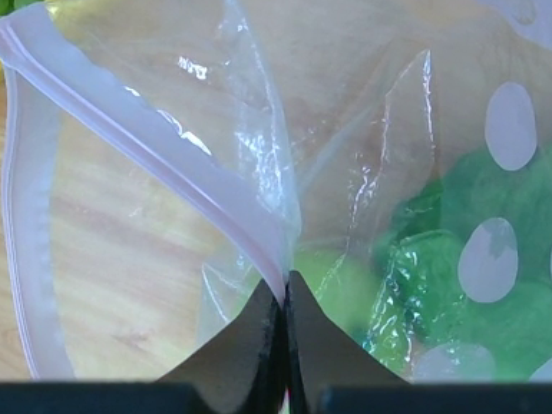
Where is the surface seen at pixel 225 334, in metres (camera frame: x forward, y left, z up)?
(0.098, 0.009, -0.023)

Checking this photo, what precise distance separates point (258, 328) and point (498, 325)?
174 mm

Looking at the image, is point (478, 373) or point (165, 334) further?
point (165, 334)

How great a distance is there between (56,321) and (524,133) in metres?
0.29

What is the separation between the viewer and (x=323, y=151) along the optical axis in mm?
275

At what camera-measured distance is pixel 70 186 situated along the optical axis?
0.34 meters

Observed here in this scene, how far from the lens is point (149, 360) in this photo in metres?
0.34

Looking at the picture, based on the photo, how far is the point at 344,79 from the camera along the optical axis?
0.28 metres

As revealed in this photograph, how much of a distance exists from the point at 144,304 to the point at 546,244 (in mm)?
226

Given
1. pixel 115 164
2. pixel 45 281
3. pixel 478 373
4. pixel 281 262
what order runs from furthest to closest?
1. pixel 45 281
2. pixel 115 164
3. pixel 478 373
4. pixel 281 262

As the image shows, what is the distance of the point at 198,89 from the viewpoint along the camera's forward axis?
0.27 metres

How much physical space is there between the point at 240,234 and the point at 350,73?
0.17 m

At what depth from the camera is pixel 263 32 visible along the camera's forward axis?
284 mm

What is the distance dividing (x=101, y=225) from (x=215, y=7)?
145mm

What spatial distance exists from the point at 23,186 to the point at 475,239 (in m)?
0.26

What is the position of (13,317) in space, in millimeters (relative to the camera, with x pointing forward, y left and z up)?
(359, 169, -71)

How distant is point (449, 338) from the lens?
23.8 cm

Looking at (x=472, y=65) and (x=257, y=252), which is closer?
(x=257, y=252)

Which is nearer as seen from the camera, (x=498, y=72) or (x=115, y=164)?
(x=498, y=72)

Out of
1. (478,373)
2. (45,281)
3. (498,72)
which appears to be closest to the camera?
(478,373)

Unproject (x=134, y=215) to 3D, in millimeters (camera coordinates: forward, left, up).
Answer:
(330, 84, -5)

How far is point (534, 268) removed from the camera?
24.9 cm

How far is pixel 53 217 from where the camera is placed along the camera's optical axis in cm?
34.1
